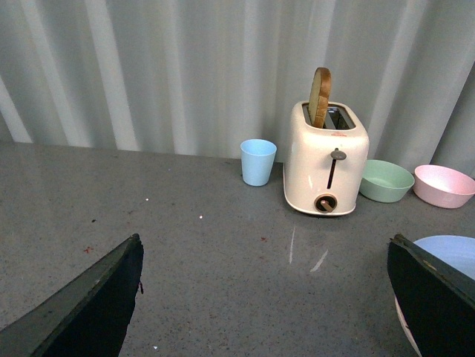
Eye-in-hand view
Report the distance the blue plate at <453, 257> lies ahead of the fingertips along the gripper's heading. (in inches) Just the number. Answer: 9.1
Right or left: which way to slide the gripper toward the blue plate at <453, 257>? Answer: right
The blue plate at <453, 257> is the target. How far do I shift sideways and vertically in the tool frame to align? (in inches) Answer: 11.7 right, then 9.1 down
